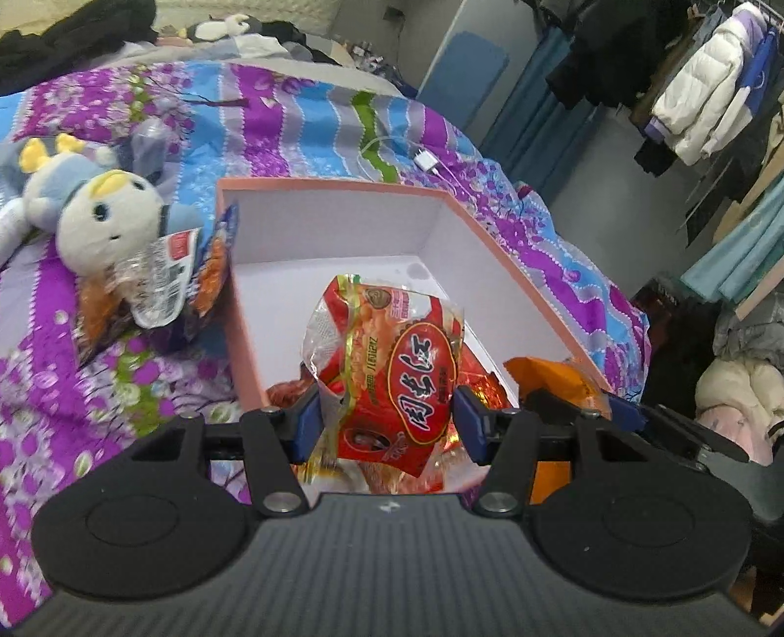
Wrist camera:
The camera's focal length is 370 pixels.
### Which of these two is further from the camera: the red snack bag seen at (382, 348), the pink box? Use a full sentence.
Of the two, the red snack bag seen at (382, 348) and the pink box, the farther is the pink box.

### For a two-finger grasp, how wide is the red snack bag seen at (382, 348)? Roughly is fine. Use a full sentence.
To grasp the red snack bag seen at (382, 348), the gripper must open about 6 cm.

